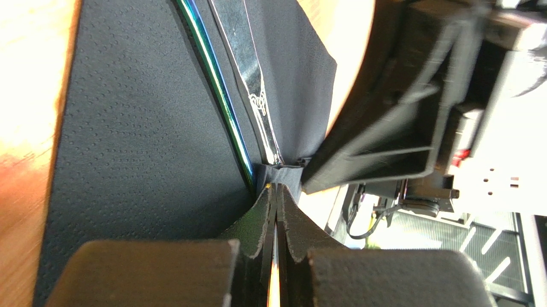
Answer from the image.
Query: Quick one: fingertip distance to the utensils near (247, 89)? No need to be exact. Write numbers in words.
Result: fifty-eight millimetres
